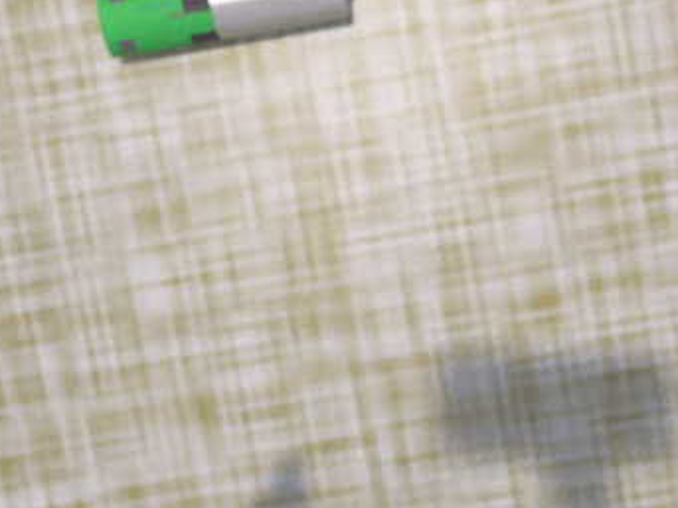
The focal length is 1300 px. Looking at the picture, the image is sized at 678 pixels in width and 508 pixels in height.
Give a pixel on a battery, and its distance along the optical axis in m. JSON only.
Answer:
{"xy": [224, 0], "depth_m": 0.362}

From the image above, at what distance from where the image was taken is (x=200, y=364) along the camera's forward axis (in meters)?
0.392

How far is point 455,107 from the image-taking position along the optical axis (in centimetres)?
38.1

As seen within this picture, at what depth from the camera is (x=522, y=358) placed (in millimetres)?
385

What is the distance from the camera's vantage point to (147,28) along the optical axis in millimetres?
365

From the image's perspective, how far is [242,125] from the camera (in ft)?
1.264

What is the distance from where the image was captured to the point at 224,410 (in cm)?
39.2

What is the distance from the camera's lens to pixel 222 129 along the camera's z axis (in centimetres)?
38.6

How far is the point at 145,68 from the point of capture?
1.265 feet
